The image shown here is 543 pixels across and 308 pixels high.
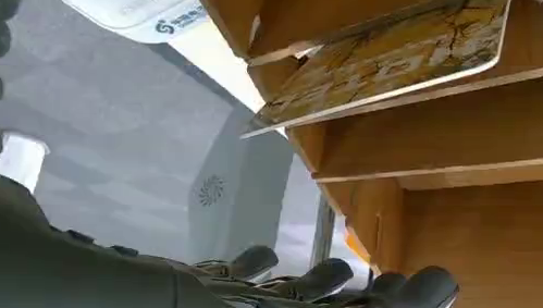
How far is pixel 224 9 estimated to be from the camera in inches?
5.12

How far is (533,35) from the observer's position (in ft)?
0.326

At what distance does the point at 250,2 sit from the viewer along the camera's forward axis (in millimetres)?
138

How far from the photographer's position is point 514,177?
6.79 inches

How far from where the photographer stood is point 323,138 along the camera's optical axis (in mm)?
161

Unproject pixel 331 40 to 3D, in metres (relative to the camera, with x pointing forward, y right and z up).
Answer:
(0.116, 0.015, 0.028)

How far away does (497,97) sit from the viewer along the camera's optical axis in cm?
12.6

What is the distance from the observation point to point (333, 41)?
116 mm

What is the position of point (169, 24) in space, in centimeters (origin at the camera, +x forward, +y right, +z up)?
(24.0, -5.0, 6.4)

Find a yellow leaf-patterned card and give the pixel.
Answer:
[398, 56]

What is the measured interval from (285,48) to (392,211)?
0.323 ft

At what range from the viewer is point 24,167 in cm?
274.2

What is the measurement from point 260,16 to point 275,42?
0.016 meters
